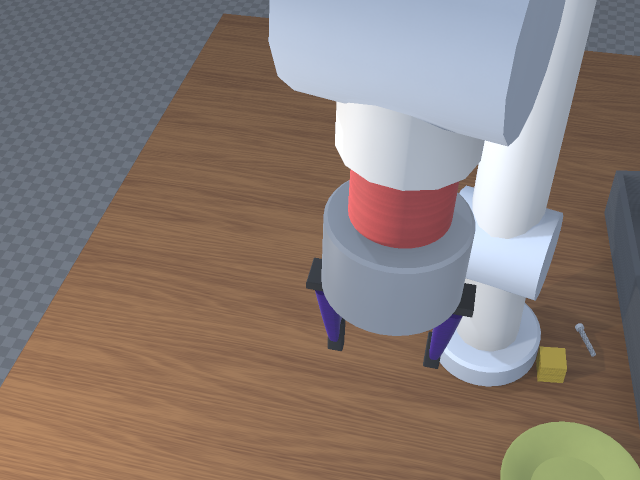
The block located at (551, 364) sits 91.6 cm from the camera.
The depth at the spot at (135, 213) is 114.6 cm.
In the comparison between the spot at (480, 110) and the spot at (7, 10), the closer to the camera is the spot at (480, 110).
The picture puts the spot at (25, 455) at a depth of 90.2 cm.
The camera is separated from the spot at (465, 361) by 91.5 cm.
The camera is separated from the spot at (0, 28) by 269.8 cm.
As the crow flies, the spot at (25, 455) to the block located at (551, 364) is 57.7 cm.
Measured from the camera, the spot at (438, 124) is 34.5 cm away.
